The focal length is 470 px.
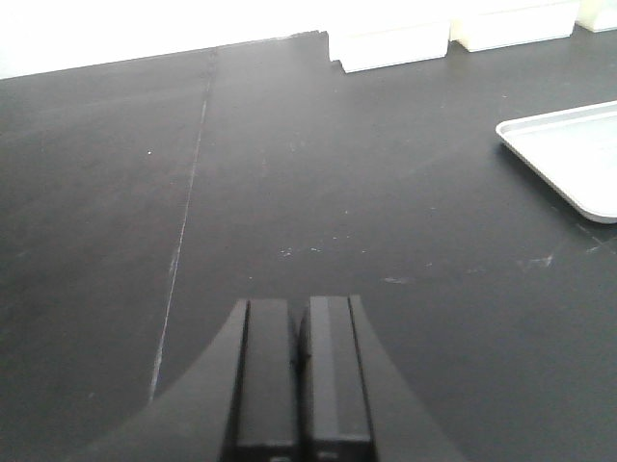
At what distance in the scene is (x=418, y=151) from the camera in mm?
412

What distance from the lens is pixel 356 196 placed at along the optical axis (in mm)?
370

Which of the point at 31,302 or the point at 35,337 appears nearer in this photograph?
the point at 35,337

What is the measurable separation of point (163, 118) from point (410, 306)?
0.386m

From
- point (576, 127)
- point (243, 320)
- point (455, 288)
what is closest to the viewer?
point (243, 320)

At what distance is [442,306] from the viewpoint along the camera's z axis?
0.887 ft

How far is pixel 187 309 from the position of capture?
0.295 metres

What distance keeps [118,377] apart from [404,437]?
23.0 centimetres

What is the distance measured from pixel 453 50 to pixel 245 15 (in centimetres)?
32.7

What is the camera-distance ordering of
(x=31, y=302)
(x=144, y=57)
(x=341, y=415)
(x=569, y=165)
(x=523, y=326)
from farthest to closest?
(x=144, y=57), (x=569, y=165), (x=31, y=302), (x=523, y=326), (x=341, y=415)

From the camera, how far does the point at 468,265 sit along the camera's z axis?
0.965ft

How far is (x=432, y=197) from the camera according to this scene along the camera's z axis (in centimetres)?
35.6

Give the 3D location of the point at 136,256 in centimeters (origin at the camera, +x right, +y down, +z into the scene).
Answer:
(-11.7, 3.3, 34.5)

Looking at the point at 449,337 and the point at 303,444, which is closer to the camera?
the point at 303,444

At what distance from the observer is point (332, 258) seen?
316 mm

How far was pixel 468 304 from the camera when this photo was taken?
0.269 m

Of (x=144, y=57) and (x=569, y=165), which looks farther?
(x=144, y=57)

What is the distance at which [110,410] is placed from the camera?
24.3cm

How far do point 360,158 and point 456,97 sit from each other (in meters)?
0.147

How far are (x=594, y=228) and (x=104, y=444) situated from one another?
32.4 centimetres

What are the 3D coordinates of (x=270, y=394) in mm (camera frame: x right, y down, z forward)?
(-5, 32, 83)

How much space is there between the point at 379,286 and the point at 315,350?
20.4 centimetres

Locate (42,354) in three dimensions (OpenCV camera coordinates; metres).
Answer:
(-0.149, 0.085, 0.279)
